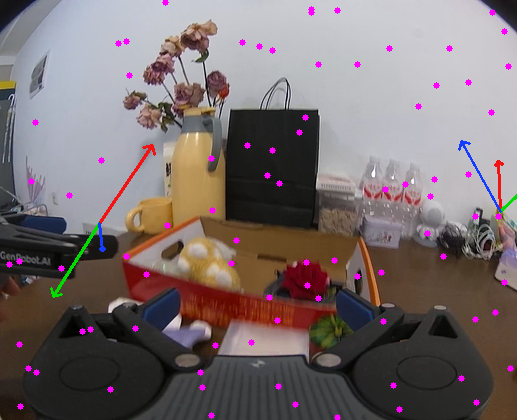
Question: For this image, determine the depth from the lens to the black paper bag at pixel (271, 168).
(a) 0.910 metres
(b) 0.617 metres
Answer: b

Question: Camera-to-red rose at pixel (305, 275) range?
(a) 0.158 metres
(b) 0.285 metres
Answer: b

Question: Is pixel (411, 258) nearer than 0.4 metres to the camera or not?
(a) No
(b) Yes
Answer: a

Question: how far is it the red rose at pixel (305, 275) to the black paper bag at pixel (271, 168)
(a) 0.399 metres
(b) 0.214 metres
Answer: a

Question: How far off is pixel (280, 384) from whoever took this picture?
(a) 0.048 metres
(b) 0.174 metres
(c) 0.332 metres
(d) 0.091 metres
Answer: a

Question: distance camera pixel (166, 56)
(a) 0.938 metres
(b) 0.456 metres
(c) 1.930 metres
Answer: b

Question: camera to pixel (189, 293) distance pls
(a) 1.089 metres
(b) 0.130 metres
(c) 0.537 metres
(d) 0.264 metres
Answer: d

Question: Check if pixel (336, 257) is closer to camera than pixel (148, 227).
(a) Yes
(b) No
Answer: a

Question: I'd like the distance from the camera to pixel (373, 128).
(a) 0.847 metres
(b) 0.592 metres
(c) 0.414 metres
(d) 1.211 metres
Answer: b

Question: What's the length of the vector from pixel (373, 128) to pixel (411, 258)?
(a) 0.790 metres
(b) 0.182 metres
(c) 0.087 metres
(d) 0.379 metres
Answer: d

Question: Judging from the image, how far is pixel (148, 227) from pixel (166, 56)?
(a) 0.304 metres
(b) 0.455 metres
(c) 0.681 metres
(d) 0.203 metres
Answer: b

